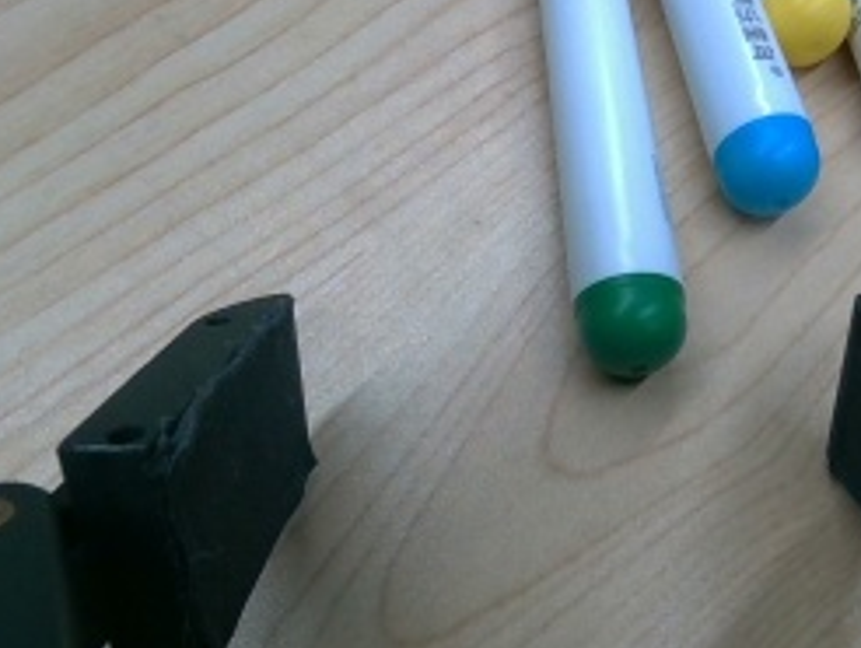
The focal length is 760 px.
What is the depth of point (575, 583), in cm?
9.6
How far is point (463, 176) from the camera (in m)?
0.122
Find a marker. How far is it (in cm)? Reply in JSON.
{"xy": [614, 218], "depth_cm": 10.2}
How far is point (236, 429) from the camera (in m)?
0.072
